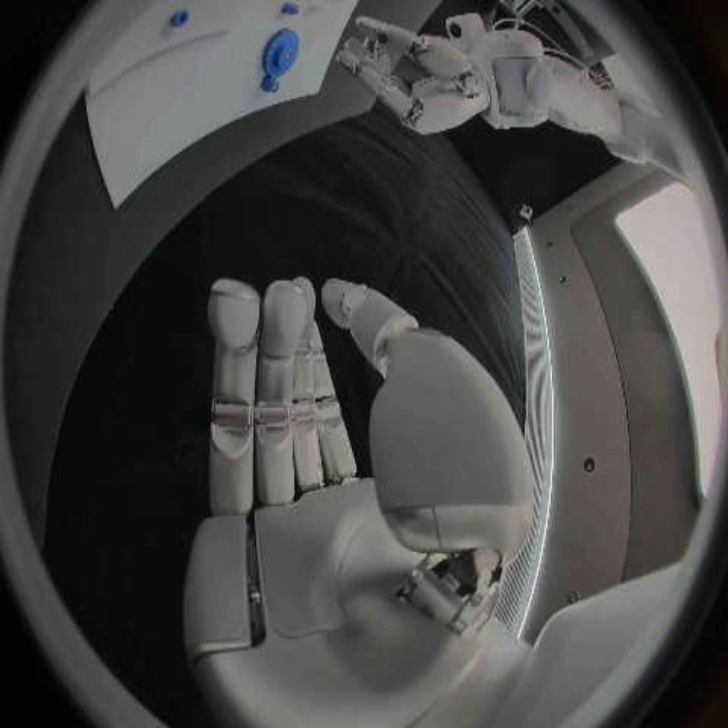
Prompt: Which is closest to the camera between the surface at (527, 349) and the surface at (373, 211)? Tell me briefly.
Response: The surface at (373, 211) is nearer the lens.

Prompt: Quick one: depth of the surface at (399, 191)? No need to be exact. Tell me briefly.
Response: Depth: 99 centimetres.

Prompt: please estimate depth for the surface at (437, 257)
No need to be exact. Tell me briefly.
Response: Approximately 104 centimetres.

